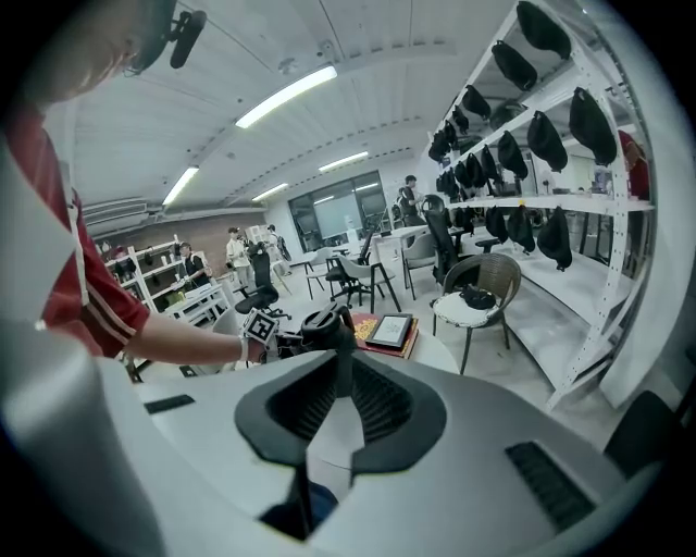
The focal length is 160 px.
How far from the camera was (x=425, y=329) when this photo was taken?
4.671 feet

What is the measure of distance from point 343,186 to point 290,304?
3.70 m

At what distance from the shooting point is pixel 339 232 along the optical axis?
5.00 meters

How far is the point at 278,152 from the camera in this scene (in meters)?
2.81

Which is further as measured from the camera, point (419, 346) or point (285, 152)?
point (285, 152)

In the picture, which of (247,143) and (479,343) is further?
(247,143)

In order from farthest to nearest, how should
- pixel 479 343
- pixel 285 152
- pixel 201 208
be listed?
1. pixel 201 208
2. pixel 285 152
3. pixel 479 343

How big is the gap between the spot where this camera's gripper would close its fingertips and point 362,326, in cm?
49.4

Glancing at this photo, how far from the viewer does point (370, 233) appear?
2007 mm

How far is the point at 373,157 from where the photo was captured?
4.27 metres

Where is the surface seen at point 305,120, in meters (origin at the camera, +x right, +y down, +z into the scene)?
(-0.696, -2.444, 2.051)

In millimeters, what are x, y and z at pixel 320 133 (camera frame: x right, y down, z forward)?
(-531, -2639, 2574)

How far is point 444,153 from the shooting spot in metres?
1.44

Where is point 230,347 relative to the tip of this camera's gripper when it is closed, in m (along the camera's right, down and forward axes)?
(-0.275, 0.131, 0.215)

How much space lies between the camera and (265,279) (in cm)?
212.9

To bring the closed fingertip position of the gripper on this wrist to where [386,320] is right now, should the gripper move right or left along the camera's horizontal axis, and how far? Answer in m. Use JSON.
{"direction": "right", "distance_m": 0.141}

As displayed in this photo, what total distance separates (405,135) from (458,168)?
3148mm

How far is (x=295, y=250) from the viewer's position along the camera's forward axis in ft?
16.66

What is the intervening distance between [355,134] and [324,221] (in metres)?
2.60

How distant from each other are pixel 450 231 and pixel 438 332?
4.185 ft

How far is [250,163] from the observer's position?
279.3 cm

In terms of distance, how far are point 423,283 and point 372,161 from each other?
4.01 m

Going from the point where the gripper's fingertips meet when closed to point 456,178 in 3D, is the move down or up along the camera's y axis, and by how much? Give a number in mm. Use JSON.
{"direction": "up", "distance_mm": 921}

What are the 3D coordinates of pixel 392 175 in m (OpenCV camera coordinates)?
(1.316, -2.852, 4.418)

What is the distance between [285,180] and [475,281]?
4910mm

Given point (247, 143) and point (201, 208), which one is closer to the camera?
point (247, 143)

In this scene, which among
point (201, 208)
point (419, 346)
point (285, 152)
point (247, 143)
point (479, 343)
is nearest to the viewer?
point (419, 346)
